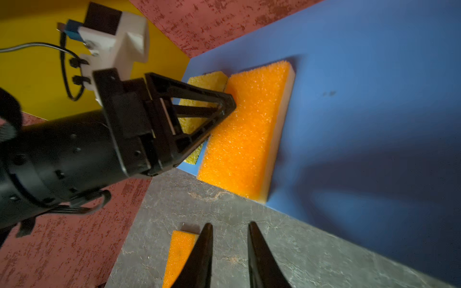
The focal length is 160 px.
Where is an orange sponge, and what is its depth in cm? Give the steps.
Location: (242, 146)
Opposite edges: (231, 191), (259, 67)
Span in pixels = √((259 − 231)² + (191 − 67)²) = 127 px
Physical span ≈ 11.3 cm
Depth = focal length × physical span ÷ span in pixels = 160 × 11.3 ÷ 127 = 14.2 cm
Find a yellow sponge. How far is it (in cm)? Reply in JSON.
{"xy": [212, 81], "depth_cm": 21.7}
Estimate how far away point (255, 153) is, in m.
0.128
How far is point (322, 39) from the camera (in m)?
0.150
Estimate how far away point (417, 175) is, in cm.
8.3
